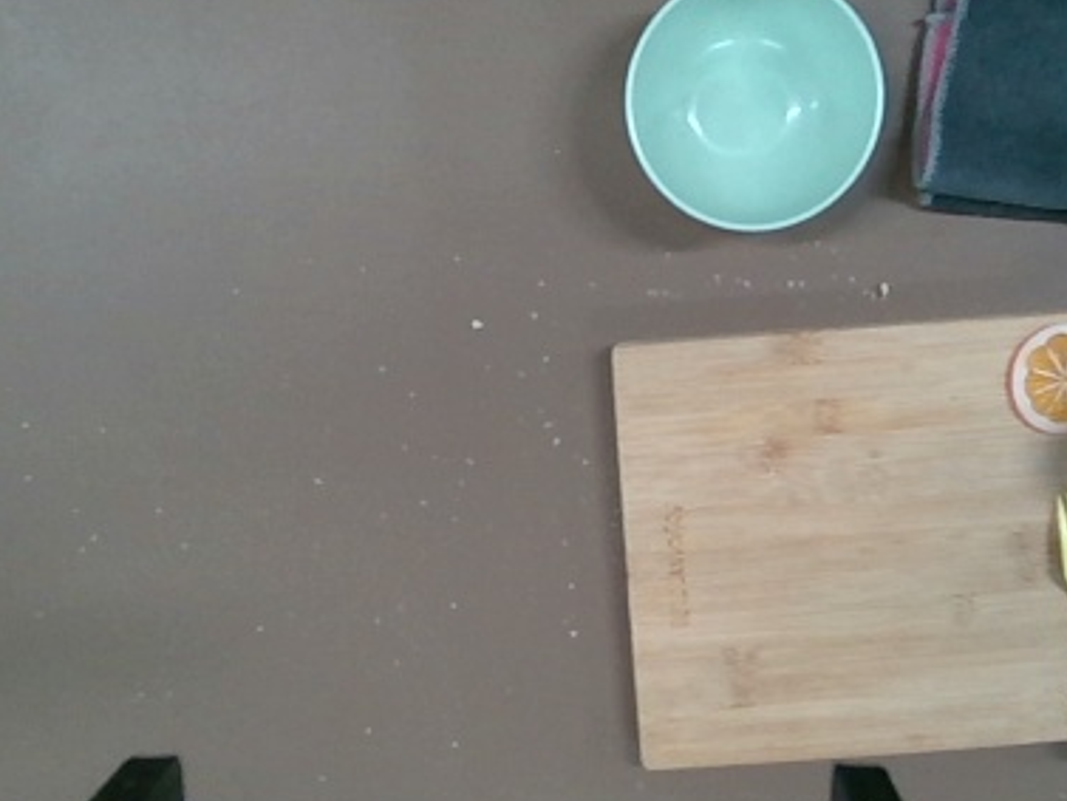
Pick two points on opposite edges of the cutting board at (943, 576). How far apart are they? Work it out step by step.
Real span ~ 23.8 cm
Edges: (926, 323), (956, 749)
Apparent span = sqrt((956 - 926)**2 + (749 - 323)**2) = 427 px
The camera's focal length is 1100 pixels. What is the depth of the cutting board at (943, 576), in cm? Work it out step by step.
Distance from the camera = focal length * real span / apparent span = 1100 * 23.8 / 427 = 61.3 cm
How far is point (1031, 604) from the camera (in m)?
0.587
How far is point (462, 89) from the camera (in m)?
0.560
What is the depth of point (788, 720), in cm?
60.0
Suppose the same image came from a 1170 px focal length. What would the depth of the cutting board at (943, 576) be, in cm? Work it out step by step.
Distance from the camera = focal length * real span / apparent span = 1170 * 23.8 / 427 = 65.2 cm
